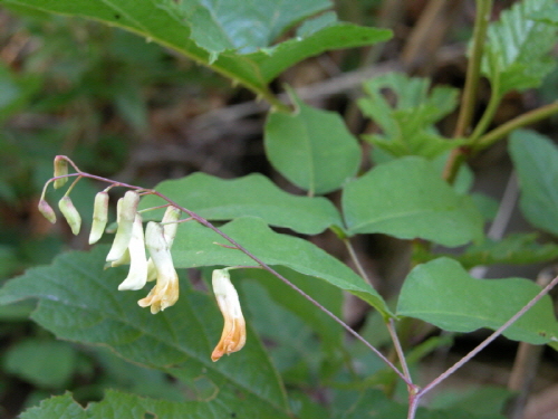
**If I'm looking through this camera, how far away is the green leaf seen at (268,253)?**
135 millimeters

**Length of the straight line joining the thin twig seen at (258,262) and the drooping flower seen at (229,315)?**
13 millimeters

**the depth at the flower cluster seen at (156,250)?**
134 millimeters

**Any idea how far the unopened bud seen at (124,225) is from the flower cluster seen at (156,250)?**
8 millimeters

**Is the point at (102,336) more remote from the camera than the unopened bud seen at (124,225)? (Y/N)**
Y

